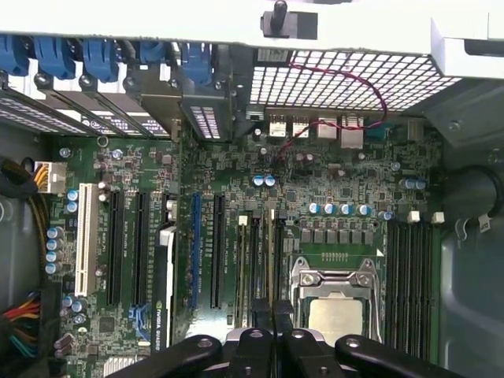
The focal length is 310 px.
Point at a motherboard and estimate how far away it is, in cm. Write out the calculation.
Position in the image: (205, 228)
Edges: (54, 256), (436, 234)
Apparent size = sqrt((436 - 54)^2 + (256 - 234)^2) = 383 px
True size: about 30.9 cm
Distance = focal length * true size / apparent size = 310 * 30.9 / 383 = 25.0 cm
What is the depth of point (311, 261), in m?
0.26
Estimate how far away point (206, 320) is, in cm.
25.0
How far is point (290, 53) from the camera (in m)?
0.12
